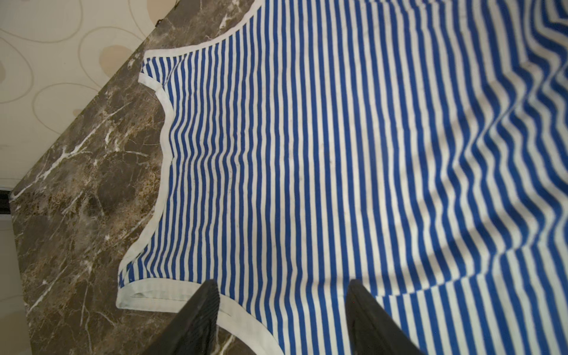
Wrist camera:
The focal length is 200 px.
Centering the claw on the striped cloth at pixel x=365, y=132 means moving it 74 millimetres right and 42 millimetres up.
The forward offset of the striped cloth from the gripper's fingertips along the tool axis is 109 millimetres.
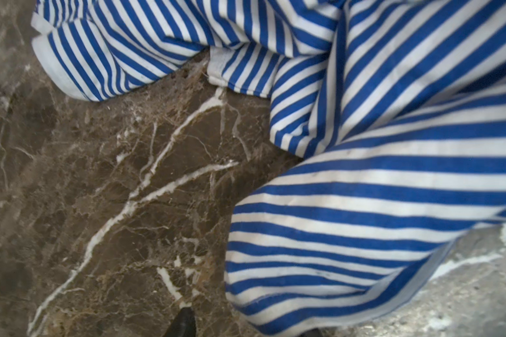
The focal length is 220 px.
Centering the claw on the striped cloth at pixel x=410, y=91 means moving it 58 millimetres right and 84 millimetres up.
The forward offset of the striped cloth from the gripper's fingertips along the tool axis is 20 millimetres.
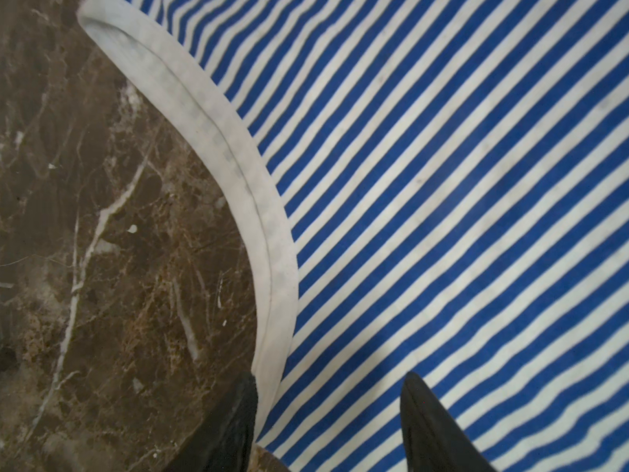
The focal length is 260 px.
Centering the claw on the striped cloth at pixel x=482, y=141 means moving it 58 millimetres right and 72 millimetres up.
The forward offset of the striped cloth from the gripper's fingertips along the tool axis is 42 millimetres.
